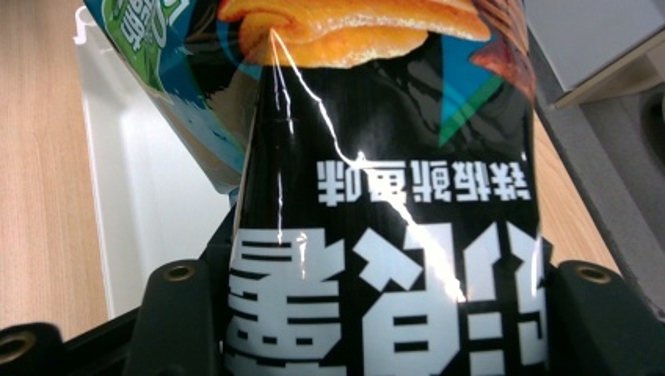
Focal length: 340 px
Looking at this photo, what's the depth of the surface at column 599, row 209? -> approx. 124.3 centimeters
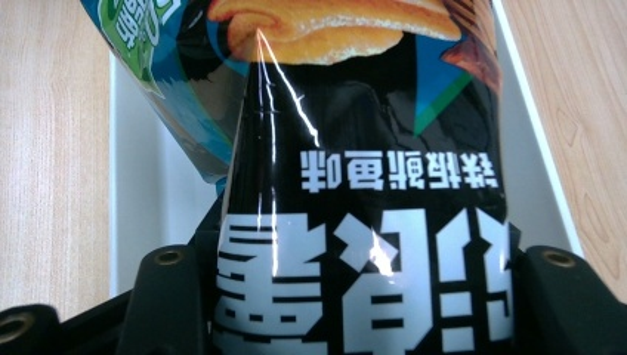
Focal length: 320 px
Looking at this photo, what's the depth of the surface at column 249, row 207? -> approx. 6.3 centimeters
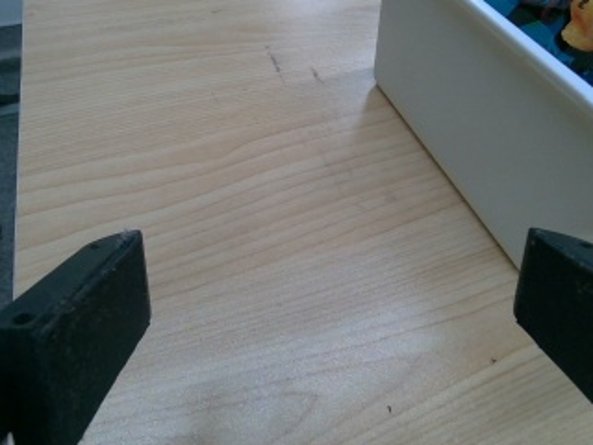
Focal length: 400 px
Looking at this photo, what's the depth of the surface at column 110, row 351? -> approx. 8.1 centimeters
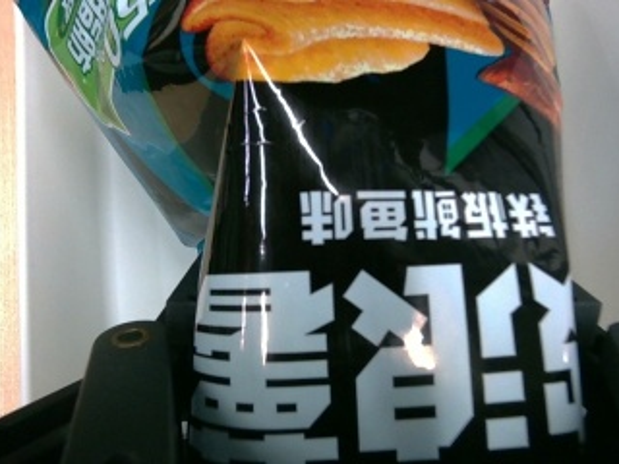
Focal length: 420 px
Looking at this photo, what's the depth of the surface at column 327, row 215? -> approx. 6.2 centimeters
